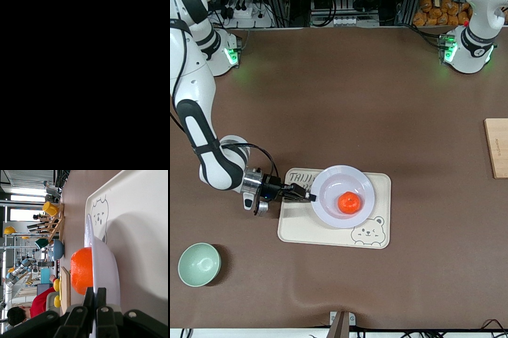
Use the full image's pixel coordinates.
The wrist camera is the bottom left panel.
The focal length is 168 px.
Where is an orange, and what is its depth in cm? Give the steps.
Location: (82, 271)
Endpoints: (80, 248), (82, 294)
Apparent size = sqrt((82 - 80)**2 + (294 - 248)**2) = 46 px
Physical size ~ 6.2 cm
Distance = focal length * physical size / apparent size = 168 * 6.2 / 46 = 22.6 cm
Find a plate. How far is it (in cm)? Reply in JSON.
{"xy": [107, 260], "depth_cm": 19.2}
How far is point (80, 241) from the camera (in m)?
0.552
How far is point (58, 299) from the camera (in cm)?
111.3
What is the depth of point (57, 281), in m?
1.129
